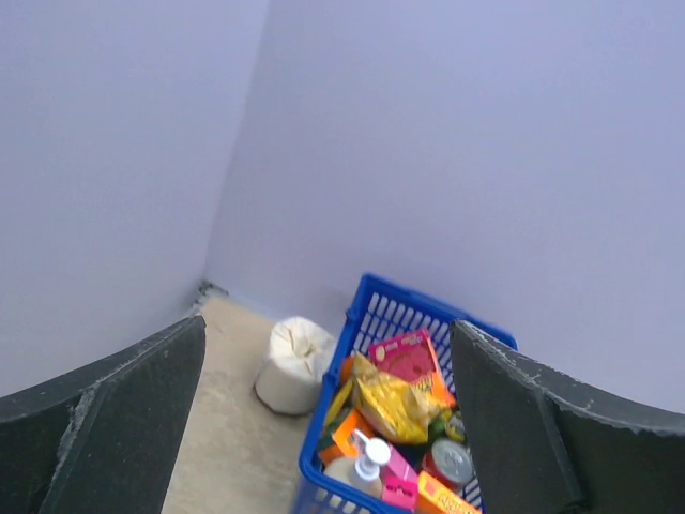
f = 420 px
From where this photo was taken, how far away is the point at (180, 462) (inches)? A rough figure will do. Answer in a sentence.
In camera coordinates, the point at (180, 462) has a depth of 22 in.
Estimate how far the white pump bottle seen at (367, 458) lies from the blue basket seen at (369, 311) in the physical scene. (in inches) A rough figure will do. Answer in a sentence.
A string stretched from the blue basket seen at (369, 311) to the white pump bottle seen at (367, 458) would measure 12 in.
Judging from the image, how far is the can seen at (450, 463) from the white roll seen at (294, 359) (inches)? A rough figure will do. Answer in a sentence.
The distance separating the can seen at (450, 463) and the white roll seen at (294, 359) is roughly 10 in.
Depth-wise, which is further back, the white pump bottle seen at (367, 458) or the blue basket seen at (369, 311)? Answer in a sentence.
In terms of distance to the camera, between the white pump bottle seen at (367, 458) and the blue basket seen at (369, 311) the larger belongs to the blue basket.
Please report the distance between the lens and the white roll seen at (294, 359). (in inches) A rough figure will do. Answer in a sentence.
From the viewpoint of this photo, the white roll seen at (294, 359) is 25 in away.
